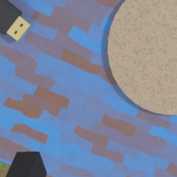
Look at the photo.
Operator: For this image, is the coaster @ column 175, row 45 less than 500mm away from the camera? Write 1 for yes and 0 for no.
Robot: 1
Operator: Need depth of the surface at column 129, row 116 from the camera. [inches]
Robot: Approximately 9.5in.
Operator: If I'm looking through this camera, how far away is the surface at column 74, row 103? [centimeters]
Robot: 23.9cm or so.
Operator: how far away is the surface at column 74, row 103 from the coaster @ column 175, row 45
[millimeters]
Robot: Roughly 86mm in a straight line.
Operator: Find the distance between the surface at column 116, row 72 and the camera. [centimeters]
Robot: Approximately 22.8cm.
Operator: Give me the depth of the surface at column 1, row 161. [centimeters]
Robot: Estimated at 25.2cm.
